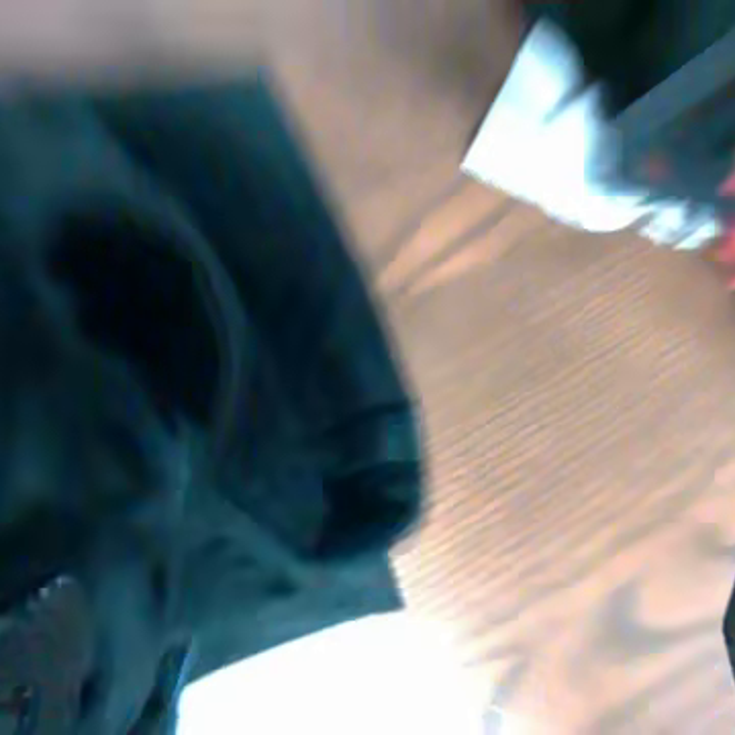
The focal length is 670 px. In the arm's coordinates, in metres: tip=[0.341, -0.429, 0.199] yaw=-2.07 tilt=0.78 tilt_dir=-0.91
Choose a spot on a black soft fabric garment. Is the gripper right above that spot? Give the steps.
Black soft fabric garment: at (205, 425)
Where the gripper would land: (217, 558)
Error right in the image ~ -0.009 m
Error up in the image ~ 0.052 m
Image right, in the arm's axes = (cos(yaw), sin(yaw)) = (cos(-2.07), sin(-2.07)) = (-0.479, -0.878)
Image up, in the arm's axes = (-sin(yaw), cos(yaw)) = (0.878, -0.479)
Move = error right * image right + error up * image up = -0.009 * (-0.479, -0.878) + 0.052 * (0.878, -0.479) = (0.050, -0.017) m
Target = tip + move = (0.341, -0.429) + (0.050, -0.017) = (0.391, -0.446) m
Distance to move = sqrt(0.050**2 + (-0.017)**2) = 0.053 m
Lined up (within 0.02 m)? 0.053 >= 0.02, so no
